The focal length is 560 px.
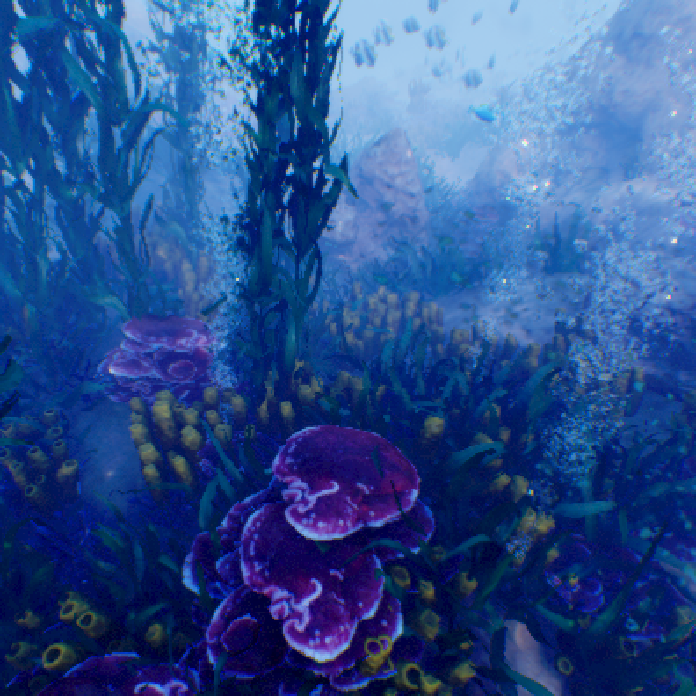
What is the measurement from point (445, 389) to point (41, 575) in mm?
3596

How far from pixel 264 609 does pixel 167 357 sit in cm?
348

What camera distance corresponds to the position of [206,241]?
920 centimetres

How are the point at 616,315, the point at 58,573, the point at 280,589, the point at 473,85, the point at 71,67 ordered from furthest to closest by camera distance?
the point at 473,85
the point at 616,315
the point at 71,67
the point at 58,573
the point at 280,589

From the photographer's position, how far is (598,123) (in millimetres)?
13685

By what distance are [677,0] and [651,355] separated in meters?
9.36

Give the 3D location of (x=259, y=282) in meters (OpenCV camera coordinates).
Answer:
(-0.77, -0.54, 4.81)

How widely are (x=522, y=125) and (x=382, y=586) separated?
14.7m

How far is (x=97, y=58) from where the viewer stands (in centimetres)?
523

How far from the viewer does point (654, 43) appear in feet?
42.0

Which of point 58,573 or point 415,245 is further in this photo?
point 415,245

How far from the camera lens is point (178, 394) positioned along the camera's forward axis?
592cm

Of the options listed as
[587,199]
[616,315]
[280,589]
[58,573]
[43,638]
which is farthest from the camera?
[587,199]

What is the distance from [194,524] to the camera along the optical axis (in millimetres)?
4661

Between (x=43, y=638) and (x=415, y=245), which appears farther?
(x=415, y=245)

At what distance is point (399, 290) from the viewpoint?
956cm

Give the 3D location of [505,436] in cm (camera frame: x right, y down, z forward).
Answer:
(138, 81, 509)

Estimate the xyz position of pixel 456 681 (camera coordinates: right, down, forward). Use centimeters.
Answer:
(67, 211, 340)

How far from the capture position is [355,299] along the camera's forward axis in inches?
342

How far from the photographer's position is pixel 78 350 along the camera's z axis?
6.20 meters

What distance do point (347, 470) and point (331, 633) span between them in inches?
42.5

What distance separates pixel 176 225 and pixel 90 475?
485 centimetres

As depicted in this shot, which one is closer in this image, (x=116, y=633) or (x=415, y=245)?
(x=116, y=633)
